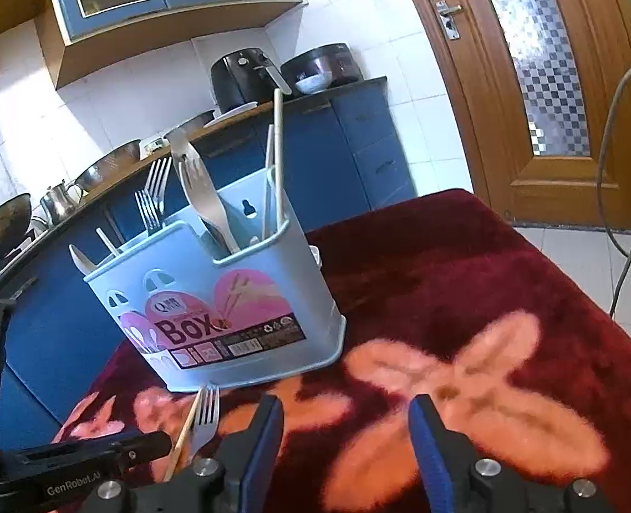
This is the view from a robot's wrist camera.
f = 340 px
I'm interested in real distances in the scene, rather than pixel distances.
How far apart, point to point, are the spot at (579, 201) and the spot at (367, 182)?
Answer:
90.8cm.
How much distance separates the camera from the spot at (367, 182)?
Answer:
132.8cm.
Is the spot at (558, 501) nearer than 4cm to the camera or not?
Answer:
Nope.
